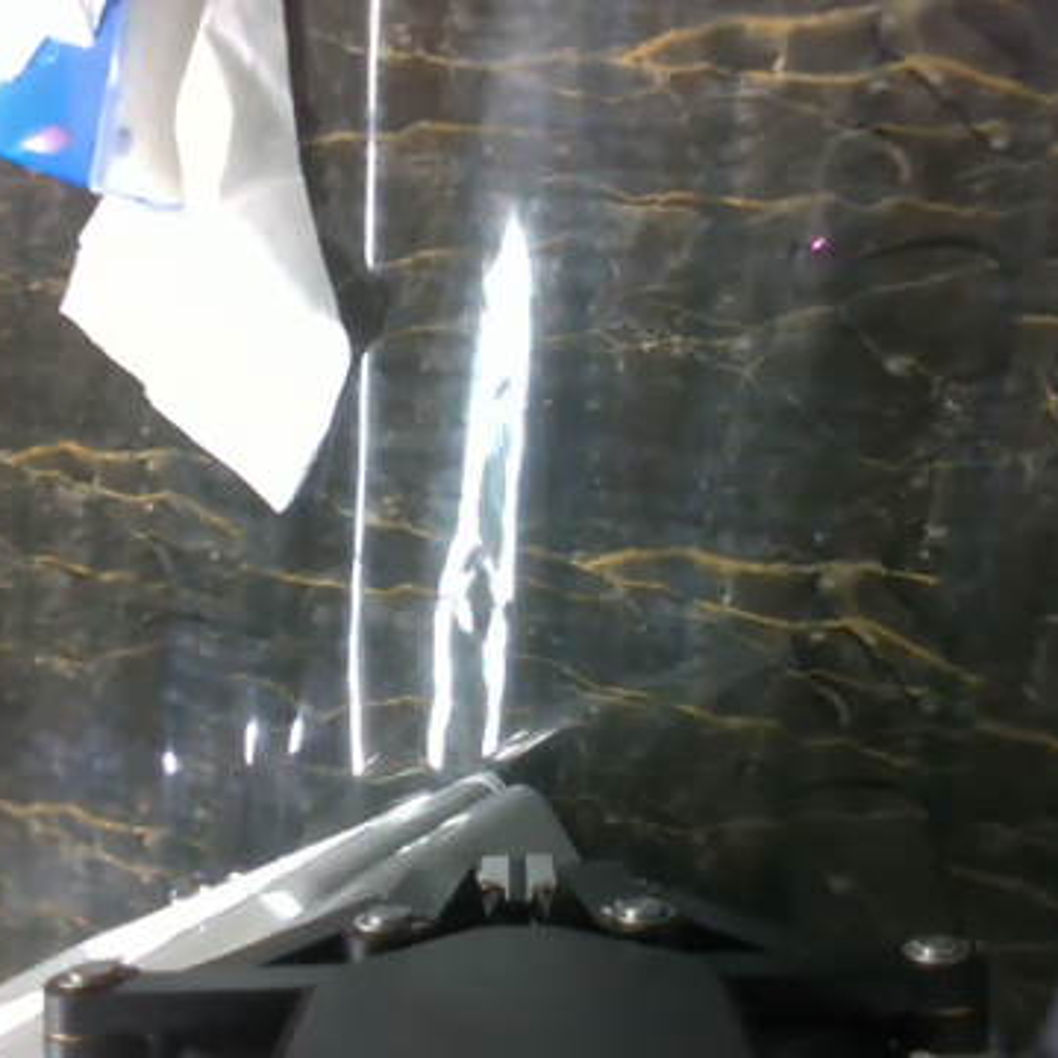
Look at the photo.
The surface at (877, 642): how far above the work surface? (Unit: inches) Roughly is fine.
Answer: 0
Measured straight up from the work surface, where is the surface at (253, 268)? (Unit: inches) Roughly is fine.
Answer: 1
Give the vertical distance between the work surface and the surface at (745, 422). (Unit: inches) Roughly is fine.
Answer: 0
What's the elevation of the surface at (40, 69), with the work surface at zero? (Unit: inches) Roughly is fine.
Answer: 2
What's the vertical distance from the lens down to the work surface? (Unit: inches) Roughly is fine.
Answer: 14
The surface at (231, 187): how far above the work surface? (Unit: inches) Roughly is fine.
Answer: 1
